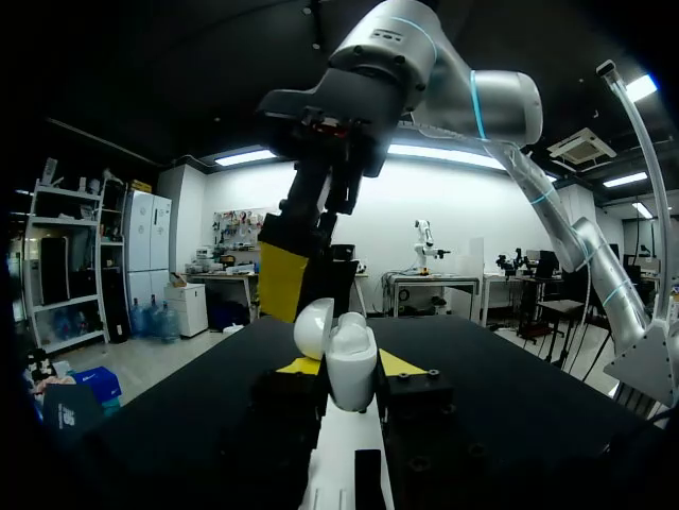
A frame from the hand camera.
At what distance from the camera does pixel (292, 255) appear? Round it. 0.1 m
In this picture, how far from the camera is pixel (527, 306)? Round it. 2.6 m
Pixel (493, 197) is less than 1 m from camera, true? No
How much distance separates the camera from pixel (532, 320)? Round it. 2.6 m
